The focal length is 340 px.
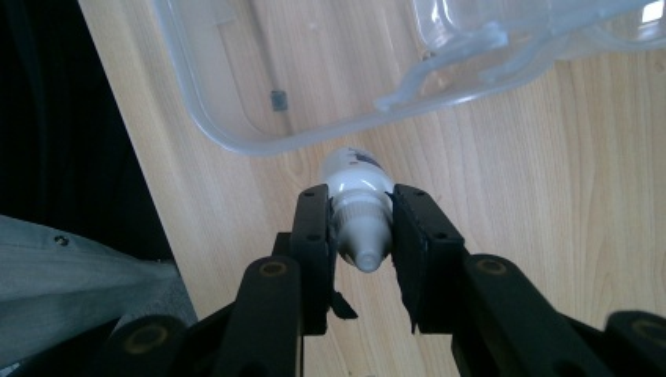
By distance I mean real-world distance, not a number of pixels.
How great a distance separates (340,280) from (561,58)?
249 mm

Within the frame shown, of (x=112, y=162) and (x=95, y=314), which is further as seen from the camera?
(x=95, y=314)

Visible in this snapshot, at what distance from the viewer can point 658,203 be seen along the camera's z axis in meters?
0.290

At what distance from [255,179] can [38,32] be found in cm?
20.0

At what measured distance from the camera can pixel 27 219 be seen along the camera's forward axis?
10.87 inches

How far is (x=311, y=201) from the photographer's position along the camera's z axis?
9.6cm

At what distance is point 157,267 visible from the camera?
1.215 ft

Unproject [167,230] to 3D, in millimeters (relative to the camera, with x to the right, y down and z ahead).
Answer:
(-131, 33, 270)

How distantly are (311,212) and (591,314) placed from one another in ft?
1.109

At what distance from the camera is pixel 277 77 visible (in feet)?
0.837

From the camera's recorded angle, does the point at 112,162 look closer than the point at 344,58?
No

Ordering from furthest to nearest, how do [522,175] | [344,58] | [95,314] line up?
[95,314] > [522,175] > [344,58]

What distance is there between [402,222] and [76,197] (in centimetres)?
32.9

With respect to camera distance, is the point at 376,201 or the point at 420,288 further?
the point at 376,201

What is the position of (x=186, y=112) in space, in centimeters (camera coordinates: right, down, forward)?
(-11.0, -5.7, 25.6)

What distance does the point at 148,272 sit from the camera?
0.357 m

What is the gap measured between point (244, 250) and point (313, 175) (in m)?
0.083

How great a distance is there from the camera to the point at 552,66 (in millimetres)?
266

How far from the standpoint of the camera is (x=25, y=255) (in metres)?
0.260

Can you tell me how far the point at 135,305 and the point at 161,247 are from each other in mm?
117

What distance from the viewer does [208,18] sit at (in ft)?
0.806

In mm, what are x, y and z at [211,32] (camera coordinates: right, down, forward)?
(-88, -114, 247)

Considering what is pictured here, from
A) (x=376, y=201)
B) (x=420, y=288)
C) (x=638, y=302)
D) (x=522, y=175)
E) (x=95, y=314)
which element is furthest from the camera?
(x=95, y=314)
